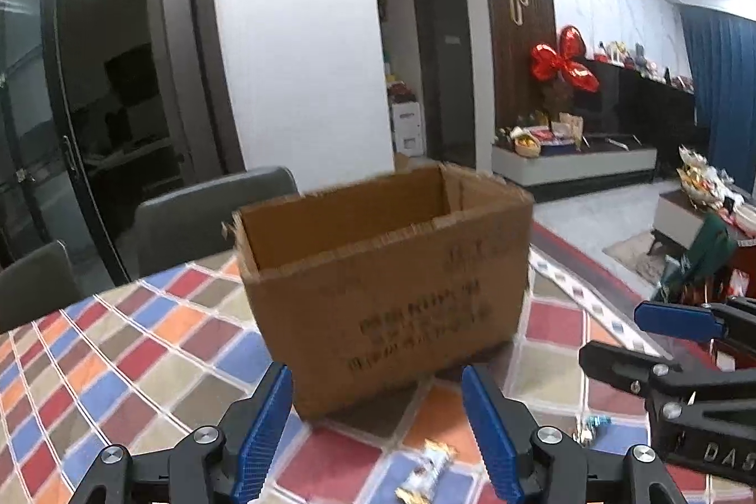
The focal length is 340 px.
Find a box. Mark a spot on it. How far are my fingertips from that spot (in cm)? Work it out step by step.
Where the fingertips would meet: pixel (376, 370), depth ≈ 13.1 cm
Box: pixel (398, 304), depth ≈ 24.3 cm
Forward = object depth - fingertip depth = 24.3 - 13.1 = 11.2 cm
Right of the fingertips ≈ 1.6 cm
Down from the fingertips ≈ -1.8 cm
Total distance = √(forward² + right² + down²) = √(11.2² + 1.6² + (-1.8)²) = 11.5 cm
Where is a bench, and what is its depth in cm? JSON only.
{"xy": [102, 348], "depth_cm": 37.9}
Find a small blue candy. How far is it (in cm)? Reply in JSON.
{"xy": [597, 424], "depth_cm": 22.8}
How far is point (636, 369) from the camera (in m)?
0.103
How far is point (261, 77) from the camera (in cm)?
101.9
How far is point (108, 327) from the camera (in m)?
0.421
